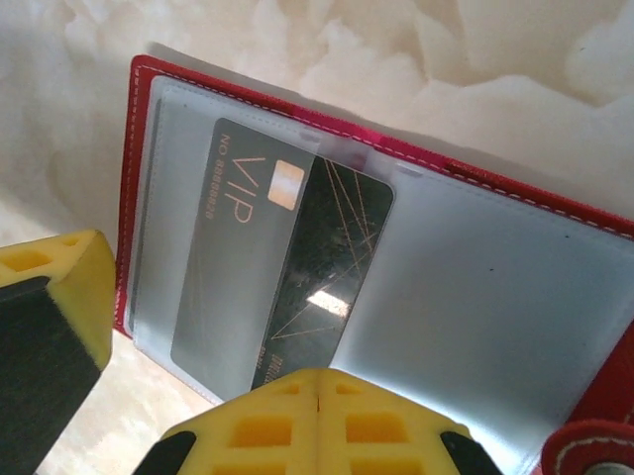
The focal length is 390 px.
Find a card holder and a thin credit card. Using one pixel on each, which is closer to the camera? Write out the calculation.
Card holder: at (485, 307), depth: about 9.1 cm
Thin credit card: at (275, 244), depth: about 11.4 cm
Comparison: 9.1 < 11.4
Closer to the camera: card holder
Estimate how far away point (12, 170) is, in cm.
17.9
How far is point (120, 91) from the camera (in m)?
0.14
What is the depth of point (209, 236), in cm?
12.5
